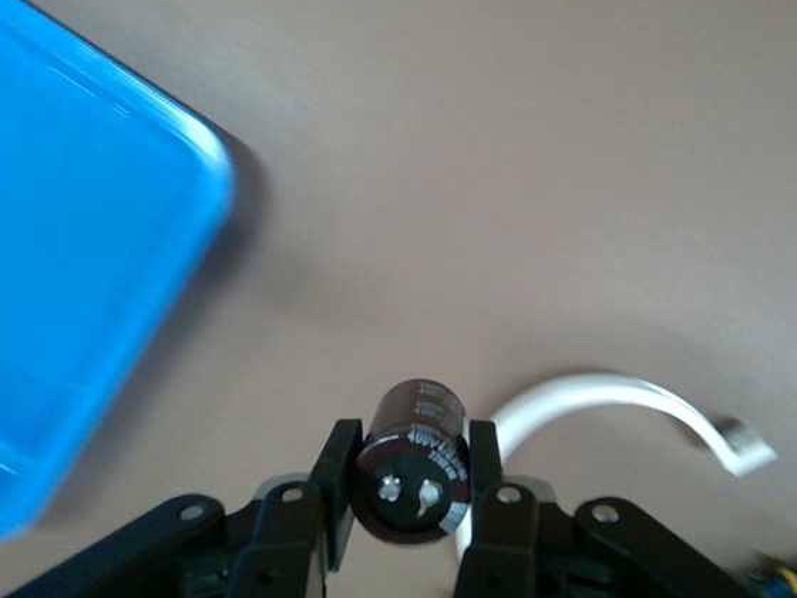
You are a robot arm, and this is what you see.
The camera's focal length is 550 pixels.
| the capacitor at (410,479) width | 2.8 cm |
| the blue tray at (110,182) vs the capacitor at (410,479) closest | the capacitor |
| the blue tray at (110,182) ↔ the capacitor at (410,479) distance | 27.3 cm |
